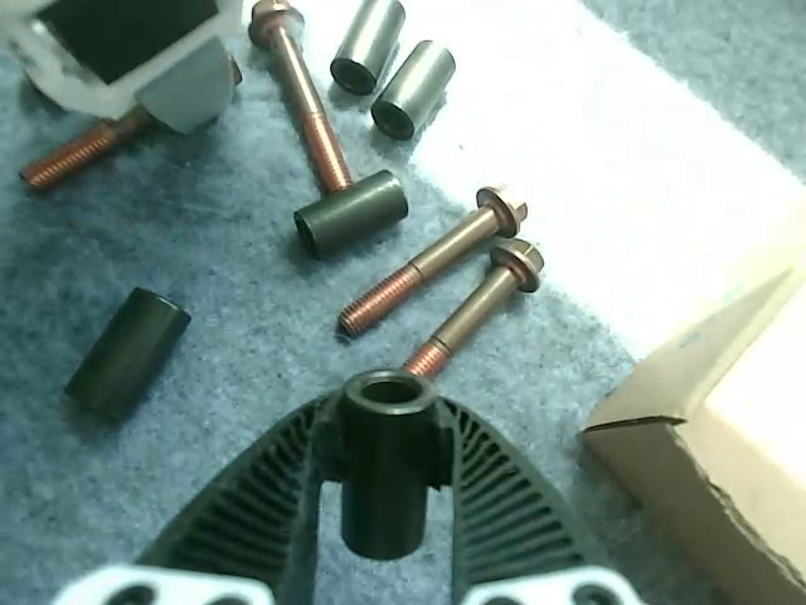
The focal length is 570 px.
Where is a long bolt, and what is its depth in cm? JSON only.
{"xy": [499, 214], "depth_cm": 19.2}
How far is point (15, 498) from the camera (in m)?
0.152
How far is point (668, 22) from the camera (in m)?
0.251
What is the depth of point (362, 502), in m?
0.117
